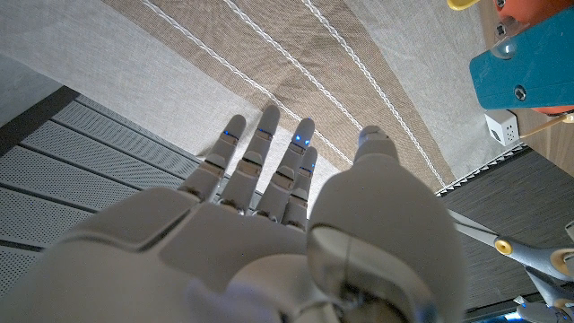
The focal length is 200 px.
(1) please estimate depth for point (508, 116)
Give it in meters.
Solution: Around 0.674 m
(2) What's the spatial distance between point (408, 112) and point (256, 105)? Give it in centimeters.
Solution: Around 50.1 cm
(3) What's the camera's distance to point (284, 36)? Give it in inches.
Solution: Around 19.1 in
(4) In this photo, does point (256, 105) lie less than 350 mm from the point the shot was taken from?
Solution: Nope
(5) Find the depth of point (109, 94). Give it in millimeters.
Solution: Around 530 mm
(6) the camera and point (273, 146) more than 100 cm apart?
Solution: Nope
